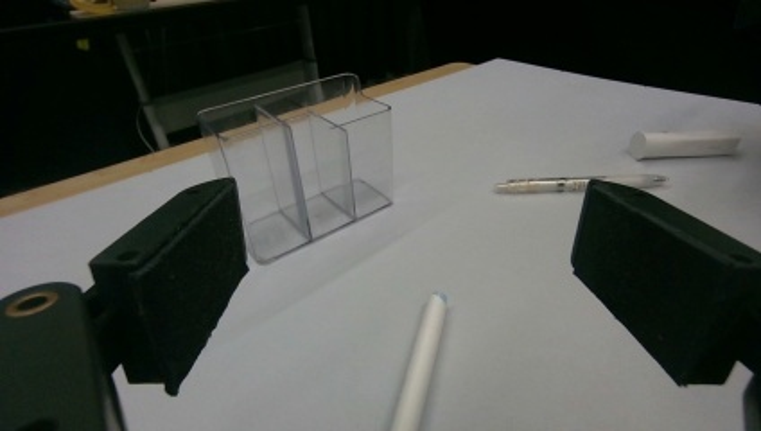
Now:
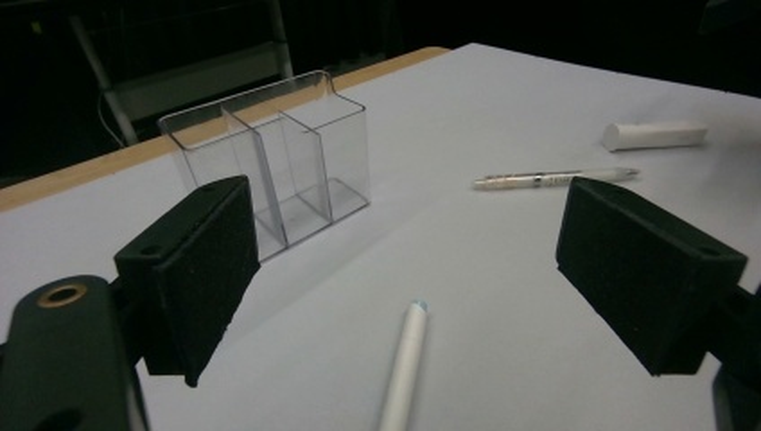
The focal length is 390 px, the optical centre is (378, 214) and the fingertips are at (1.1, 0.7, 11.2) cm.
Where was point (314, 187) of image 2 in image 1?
[339, 187]
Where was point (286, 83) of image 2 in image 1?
[316, 83]
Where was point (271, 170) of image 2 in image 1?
[300, 166]
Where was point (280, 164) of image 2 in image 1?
[308, 163]
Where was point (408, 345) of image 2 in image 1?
[426, 334]
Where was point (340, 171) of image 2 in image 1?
[365, 173]
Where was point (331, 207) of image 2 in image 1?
[354, 205]
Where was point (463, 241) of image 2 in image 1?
[485, 241]
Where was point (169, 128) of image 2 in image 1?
[205, 121]
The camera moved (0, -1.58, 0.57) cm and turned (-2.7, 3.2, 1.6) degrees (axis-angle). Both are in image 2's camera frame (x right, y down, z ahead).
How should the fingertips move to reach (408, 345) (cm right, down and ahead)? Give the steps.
Same point in image 1: (426, 334)
Lens distortion: small
With the camera's turn undone = (426, 334) rotated by (2.7, -3.2, -1.6) degrees = (407, 313)
Parallax in y = 313 − 345 = -32 px
Pixels from centre = 313 − 214 = 99 px
Depth = (focal length × move down − pixels from centre × move ahead) ÷ parallax = (390 × (-1.58) − 99 × 0.57) ÷ (-32) = (-616.2 − 56.43) ÷ (-32) = -672.63 ÷ (-32) = 21.0 cm
Right of the camera = (x − centre x) × depth ÷ focal length = (408 − 378) × 21.0 ÷ 390 = 1.6 cm
Down from the camera = (y − centre y) × depth ÷ focal length = (345 − 214) × 21.0 ÷ 390 = 7.1 cm
From the fingertips = (right, down, depth) − fingertips = (1.6, 7.1, 21.0) − (1.1, 0.7, 11.2) = (0.5, 6.4, 9.8) cm
Between the fingers? no
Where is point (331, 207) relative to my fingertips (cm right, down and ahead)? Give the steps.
Same point in image 1: (354, 205)
Lens distortion: small
With the camera's turn undone = (354, 205) rotated by (2.7, -3.2, -1.6) degrees = (331, 187)
Parallax in y = 187 − 207 = -20 px
Pixels from centre = 187 − 214 = -27 px
Depth = (focal length × move down − pixels from centre × move ahead) ÷ parallax = (390 × (-1.58) − (-27) × 0.57) ÷ (-20) = (-616.2 − (-15.39)) ÷ (-20) = -600.81 ÷ (-20) = 30.0 cm
Right of the camera = (x − centre x) × depth ÷ focal length = (331 − 378) × 30.0 ÷ 390 = -3.6 cm
Down from the camera = (y − centre y) × depth ÷ focal length = (207 − 214) × 30.0 ÷ 390 = -0.5 cm
From the fingertips = (right, down, depth) − fingertips = (-3.6, -0.5, 30.0) − (1.1, 0.7, 11.2) = (-4.7, -1.2, 18.8) cm
Between the fingers? no
